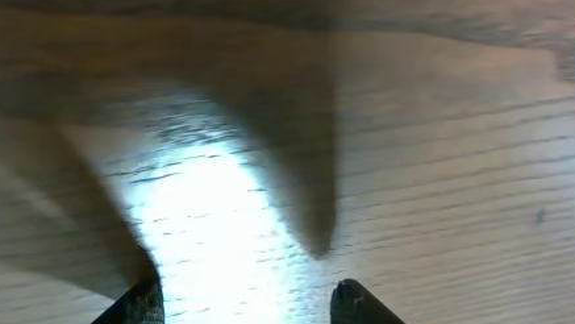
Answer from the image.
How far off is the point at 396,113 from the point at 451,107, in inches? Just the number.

0.5

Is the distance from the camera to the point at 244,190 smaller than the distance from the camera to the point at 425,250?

Yes.

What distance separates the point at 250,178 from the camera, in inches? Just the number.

3.3

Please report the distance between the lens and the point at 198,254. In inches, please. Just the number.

3.6

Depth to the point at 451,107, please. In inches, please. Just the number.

3.5

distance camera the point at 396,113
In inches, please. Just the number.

3.4

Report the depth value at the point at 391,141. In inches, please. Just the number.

3.5

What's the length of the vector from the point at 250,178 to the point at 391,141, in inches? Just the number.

1.2

